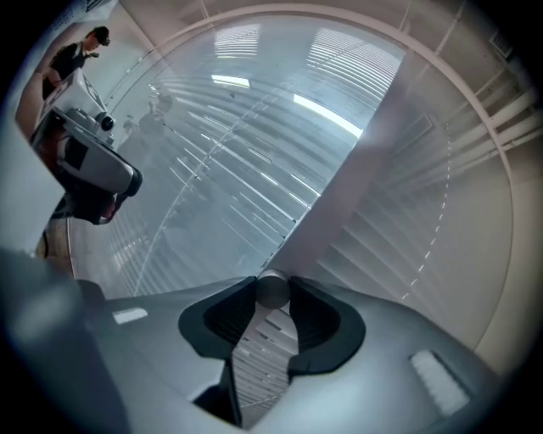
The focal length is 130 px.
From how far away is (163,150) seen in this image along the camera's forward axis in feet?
0.685

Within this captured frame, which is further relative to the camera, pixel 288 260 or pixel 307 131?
pixel 307 131

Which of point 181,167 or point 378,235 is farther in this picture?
point 181,167

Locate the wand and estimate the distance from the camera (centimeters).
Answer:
[272,288], 10.1 centimeters

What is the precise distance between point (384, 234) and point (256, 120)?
10.39 inches

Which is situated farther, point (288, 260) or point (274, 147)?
point (274, 147)

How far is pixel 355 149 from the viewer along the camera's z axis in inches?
4.76

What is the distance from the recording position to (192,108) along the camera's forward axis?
212 millimetres

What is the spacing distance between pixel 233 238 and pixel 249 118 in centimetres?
20.3

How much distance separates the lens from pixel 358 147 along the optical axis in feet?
0.397

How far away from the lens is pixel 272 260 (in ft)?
0.400

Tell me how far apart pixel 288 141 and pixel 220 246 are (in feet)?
0.605

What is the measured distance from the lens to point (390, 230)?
140 mm

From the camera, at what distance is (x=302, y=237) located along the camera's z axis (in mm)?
124

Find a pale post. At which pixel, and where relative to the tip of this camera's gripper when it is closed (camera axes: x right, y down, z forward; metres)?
(357, 178), offset (0.100, -0.092, 0.014)

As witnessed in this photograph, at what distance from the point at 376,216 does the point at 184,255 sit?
0.289 m

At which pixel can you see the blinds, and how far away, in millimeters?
[228, 153], 187 millimeters

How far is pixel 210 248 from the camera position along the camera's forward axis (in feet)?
0.564

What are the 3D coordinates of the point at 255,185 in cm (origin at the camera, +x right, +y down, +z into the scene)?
(-2.3, -4.1, 17.6)

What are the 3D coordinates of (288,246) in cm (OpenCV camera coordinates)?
(1.5, 3.0, 11.8)
